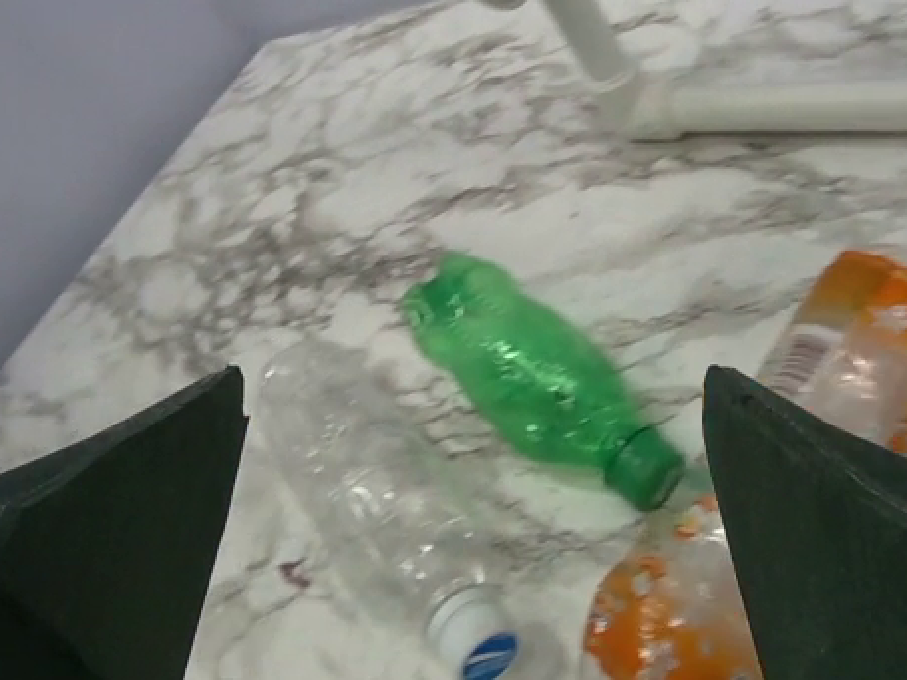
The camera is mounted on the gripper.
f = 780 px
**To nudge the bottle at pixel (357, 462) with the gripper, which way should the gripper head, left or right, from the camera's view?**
left

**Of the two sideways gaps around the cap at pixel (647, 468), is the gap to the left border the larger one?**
yes

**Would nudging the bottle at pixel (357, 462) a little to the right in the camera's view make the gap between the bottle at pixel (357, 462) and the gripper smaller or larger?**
smaller

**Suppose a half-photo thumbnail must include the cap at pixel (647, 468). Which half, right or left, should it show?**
right

